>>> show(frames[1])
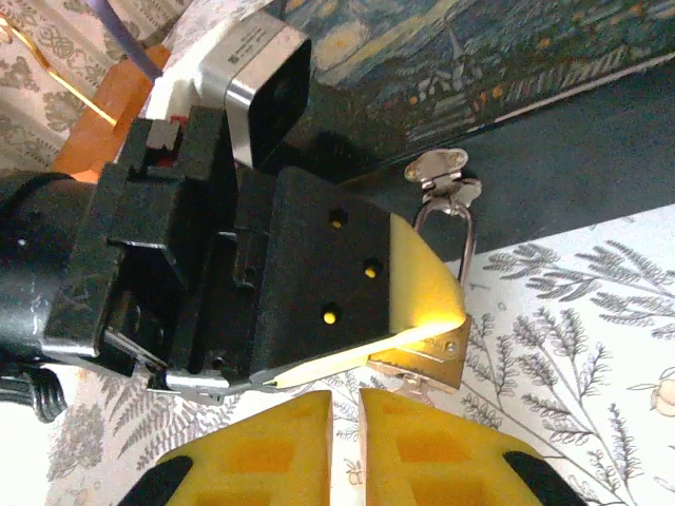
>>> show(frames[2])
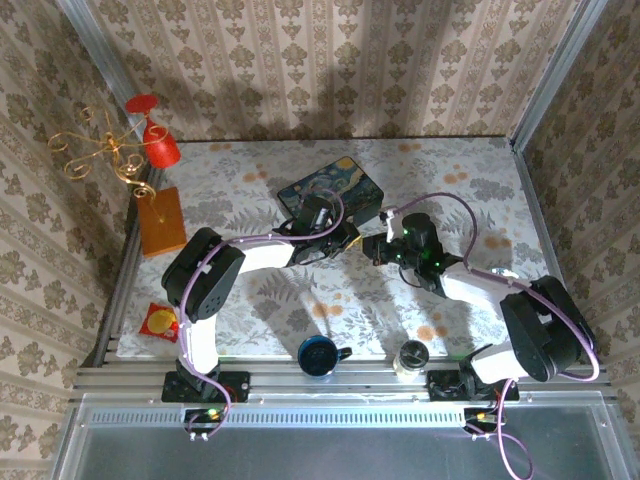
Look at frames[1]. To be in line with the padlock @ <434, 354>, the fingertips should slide 28 mm to the right.
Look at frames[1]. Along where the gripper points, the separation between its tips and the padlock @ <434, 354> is 32 mm.
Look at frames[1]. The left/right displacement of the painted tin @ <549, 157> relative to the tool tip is 75 mm to the right.
